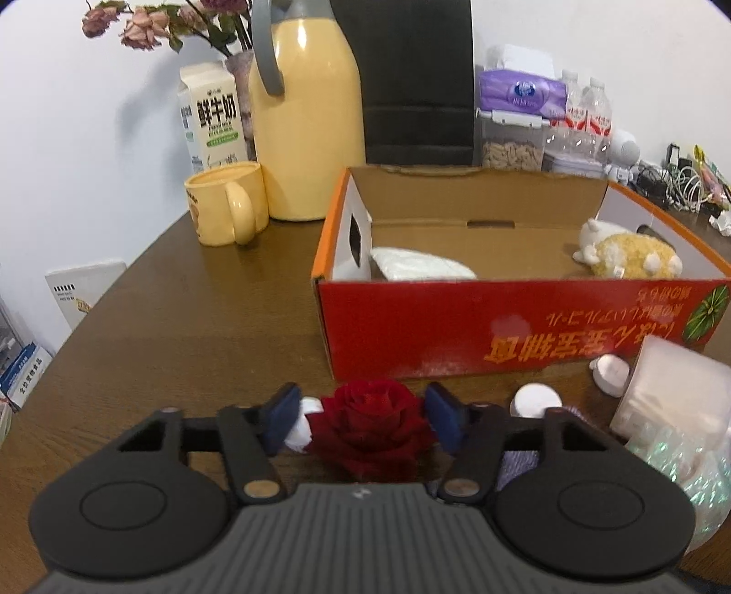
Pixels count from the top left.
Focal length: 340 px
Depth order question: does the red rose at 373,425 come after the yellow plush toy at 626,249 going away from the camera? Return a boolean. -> False
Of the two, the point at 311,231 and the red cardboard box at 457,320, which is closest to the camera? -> red cardboard box at 457,320
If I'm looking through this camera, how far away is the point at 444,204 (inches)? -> 14.2
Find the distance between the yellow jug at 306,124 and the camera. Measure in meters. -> 0.336
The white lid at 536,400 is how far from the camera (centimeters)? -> 16.4
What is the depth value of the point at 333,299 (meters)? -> 0.158
